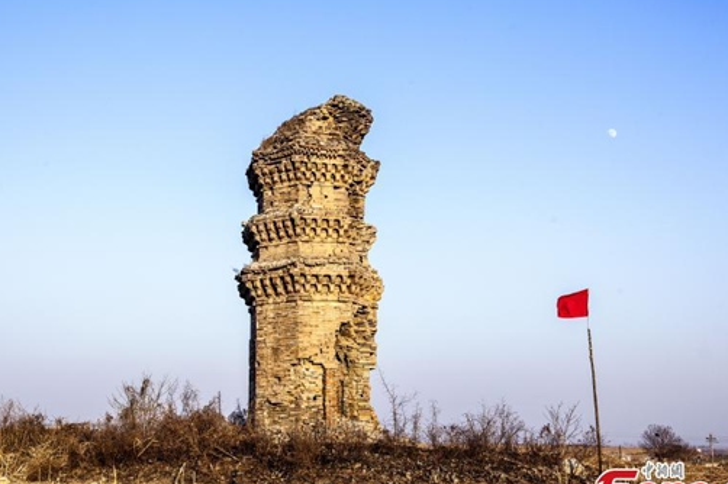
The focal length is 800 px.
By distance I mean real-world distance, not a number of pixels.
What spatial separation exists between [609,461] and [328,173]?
1016 cm

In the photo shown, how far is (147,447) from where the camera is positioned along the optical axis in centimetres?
1539

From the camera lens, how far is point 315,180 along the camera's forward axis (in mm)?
21138

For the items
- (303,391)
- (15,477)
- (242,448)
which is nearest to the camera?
(15,477)

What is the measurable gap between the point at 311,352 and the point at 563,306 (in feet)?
21.9

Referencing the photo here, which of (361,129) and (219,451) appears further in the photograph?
(361,129)

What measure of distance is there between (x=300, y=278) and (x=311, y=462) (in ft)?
19.7

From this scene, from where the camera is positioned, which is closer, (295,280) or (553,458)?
(553,458)

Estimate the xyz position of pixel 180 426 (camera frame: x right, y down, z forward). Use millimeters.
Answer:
(-3750, 3777, 16280)

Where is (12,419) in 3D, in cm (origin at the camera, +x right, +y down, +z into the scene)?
(-763, 385, 1724)

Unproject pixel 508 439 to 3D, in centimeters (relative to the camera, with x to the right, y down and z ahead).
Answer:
(309, 424, 1713)

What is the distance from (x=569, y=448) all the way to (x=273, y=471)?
6.58 metres

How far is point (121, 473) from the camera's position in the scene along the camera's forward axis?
1467cm

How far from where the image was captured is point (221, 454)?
15554mm

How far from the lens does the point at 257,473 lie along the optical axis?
14609 millimetres

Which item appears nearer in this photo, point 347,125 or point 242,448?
point 242,448

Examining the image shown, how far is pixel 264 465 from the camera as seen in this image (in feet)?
49.0

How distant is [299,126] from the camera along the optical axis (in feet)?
70.7

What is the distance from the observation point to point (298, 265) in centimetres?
1982

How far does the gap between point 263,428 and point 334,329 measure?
2.95m

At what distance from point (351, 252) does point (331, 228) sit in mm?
929

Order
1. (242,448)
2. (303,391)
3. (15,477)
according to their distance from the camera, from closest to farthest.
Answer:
(15,477)
(242,448)
(303,391)

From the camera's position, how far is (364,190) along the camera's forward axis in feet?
73.2
